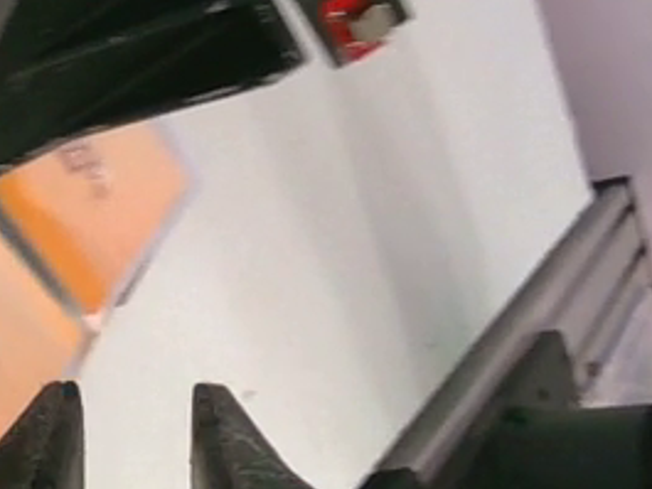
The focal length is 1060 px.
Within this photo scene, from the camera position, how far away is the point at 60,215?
0.815 feet

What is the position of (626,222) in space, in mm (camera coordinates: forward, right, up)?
(699, 182, 13)

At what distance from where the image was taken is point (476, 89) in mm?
533

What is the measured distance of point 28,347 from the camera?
234 millimetres

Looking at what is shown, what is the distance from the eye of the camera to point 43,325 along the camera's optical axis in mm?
239

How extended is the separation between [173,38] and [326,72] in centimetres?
20.6

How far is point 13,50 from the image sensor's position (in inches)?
7.58

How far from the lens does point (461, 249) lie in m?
0.48

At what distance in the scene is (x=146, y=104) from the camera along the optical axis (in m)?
0.21

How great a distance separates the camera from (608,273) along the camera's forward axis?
2.147 feet

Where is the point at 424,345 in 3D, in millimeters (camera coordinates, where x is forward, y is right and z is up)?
(435, 37, -41)

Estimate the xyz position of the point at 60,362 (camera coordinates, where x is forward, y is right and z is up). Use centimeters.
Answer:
(24.3, -6.3, -2.8)

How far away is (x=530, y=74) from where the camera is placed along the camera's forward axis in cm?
60.6
